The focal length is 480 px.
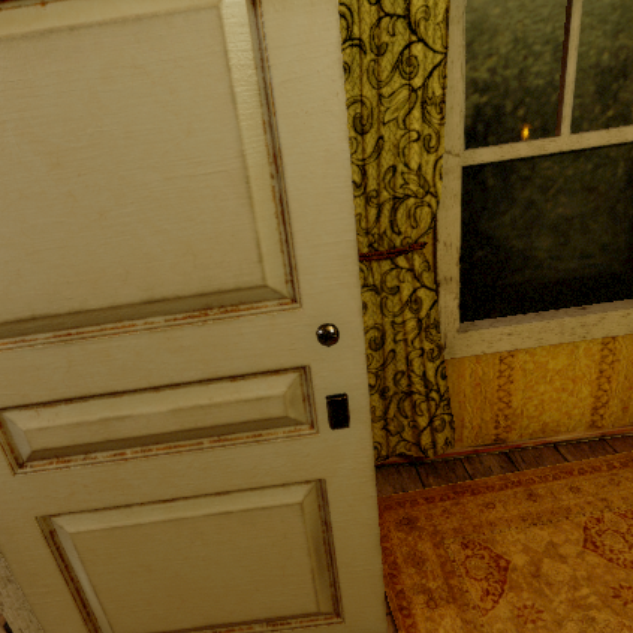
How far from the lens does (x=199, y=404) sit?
1205 mm

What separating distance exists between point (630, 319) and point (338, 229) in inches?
70.1

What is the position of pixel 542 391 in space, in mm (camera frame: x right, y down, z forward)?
(1063, 358, 2348)

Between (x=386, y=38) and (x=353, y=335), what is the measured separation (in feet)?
3.49

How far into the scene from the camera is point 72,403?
119 cm

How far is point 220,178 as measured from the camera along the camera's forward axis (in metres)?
0.99

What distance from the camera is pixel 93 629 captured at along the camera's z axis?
1.52 metres

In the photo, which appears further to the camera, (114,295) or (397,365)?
(397,365)

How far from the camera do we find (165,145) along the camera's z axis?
0.96 m

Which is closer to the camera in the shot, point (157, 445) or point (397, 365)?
point (157, 445)

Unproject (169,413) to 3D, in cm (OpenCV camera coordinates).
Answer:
(-38, 25, 121)

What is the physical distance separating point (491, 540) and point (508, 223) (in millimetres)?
1315

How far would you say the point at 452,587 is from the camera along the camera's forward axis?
1.81 metres

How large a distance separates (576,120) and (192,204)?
1680 millimetres

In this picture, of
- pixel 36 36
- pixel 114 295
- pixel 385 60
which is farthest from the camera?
pixel 385 60

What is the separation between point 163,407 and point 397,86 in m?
1.29

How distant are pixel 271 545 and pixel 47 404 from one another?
76 cm

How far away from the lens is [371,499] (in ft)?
4.53

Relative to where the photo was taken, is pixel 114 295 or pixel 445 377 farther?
pixel 445 377

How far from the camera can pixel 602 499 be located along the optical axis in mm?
2130

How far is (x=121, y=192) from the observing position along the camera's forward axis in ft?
3.23

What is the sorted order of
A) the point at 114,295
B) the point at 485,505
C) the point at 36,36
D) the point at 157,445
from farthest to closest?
the point at 485,505 > the point at 157,445 > the point at 114,295 > the point at 36,36

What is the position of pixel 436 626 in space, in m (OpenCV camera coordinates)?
(0.41, 1.08, 1.68)
